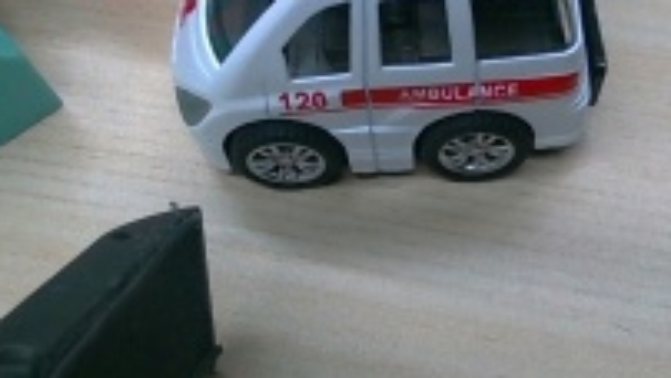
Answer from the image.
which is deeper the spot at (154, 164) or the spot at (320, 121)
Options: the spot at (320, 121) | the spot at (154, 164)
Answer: the spot at (154, 164)
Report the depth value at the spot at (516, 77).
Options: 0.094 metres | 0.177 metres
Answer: 0.094 metres
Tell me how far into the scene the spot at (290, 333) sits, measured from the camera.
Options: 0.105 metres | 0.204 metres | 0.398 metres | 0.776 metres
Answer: 0.105 metres
